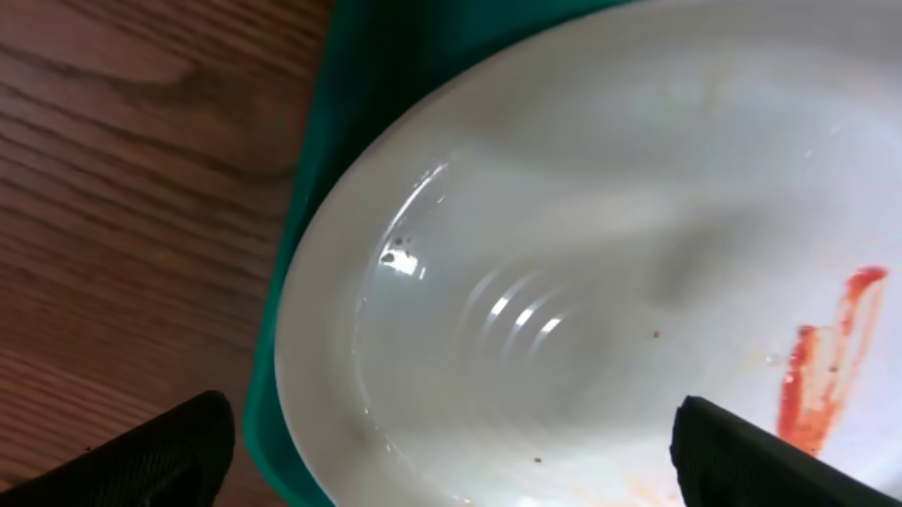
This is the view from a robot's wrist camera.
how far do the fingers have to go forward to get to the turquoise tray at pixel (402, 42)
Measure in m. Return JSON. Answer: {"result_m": 0.035}
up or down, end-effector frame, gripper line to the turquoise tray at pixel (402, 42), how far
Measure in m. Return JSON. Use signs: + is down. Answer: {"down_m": -0.070}
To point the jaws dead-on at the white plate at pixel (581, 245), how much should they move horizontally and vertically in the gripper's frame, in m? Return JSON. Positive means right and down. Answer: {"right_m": 0.033, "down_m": -0.024}
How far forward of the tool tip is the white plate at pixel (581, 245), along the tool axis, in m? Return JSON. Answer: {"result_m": 0.033}
